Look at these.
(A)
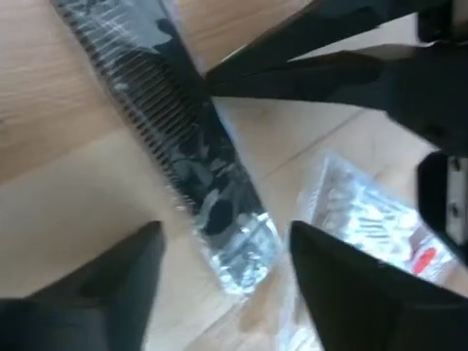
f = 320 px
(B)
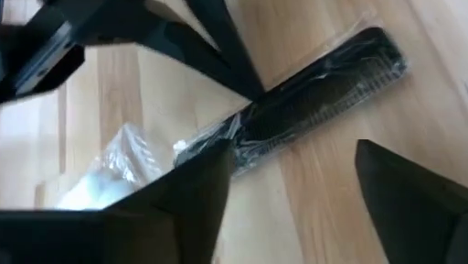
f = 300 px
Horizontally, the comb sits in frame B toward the right.
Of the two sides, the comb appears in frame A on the left.
